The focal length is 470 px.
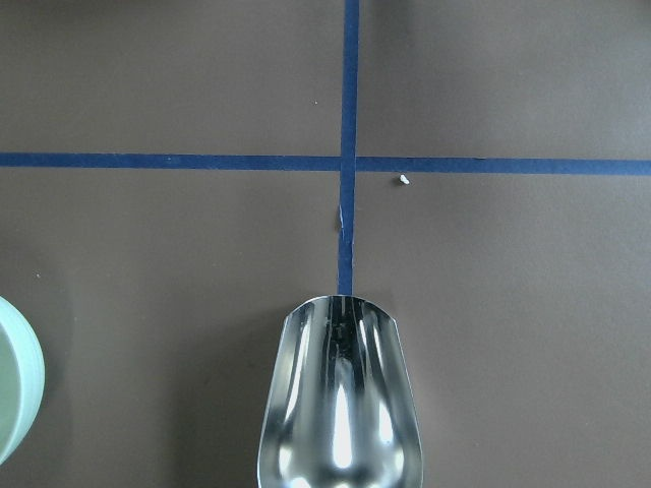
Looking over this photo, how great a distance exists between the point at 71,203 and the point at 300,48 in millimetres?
193

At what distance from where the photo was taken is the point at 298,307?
32.0 cm

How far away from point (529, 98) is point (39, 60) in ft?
1.12

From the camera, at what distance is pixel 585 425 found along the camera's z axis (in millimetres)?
310

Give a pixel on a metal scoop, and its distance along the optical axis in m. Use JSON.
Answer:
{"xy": [342, 407], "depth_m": 0.293}

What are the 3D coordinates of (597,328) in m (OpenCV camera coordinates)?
(0.180, 0.057, 0.312)

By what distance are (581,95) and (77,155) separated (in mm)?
347

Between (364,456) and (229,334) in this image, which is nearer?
(364,456)

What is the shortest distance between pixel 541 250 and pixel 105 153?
0.31 metres

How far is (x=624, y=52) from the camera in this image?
31.5cm

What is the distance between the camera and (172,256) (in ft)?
1.06

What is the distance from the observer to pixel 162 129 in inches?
12.87

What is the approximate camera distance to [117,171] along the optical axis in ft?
1.07

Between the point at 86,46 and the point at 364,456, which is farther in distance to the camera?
the point at 86,46

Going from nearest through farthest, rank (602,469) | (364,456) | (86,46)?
1. (364,456)
2. (602,469)
3. (86,46)

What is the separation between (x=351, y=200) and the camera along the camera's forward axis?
0.32 m

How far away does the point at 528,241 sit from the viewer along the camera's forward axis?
0.32 meters

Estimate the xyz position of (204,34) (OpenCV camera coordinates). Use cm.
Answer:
(-8.5, -14.5, 32.7)
